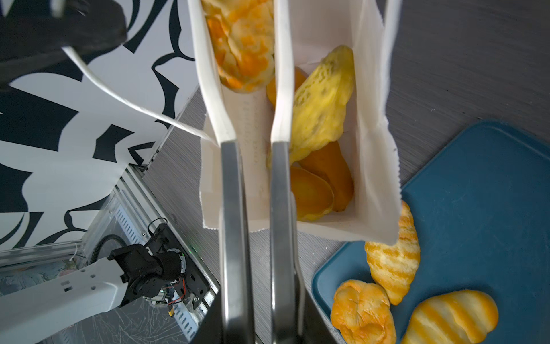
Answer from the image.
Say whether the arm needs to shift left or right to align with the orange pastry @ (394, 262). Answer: Right.
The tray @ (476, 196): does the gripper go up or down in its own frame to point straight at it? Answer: Down.
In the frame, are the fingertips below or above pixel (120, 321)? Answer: Above.
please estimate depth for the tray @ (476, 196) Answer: About 278 mm.
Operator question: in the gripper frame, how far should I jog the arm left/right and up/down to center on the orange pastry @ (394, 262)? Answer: Right by 187 mm, down by 136 mm.
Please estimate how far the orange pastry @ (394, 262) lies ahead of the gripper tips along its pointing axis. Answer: About 125 mm.
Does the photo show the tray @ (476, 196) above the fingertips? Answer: Yes.
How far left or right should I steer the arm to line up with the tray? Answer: Right by 312 mm.
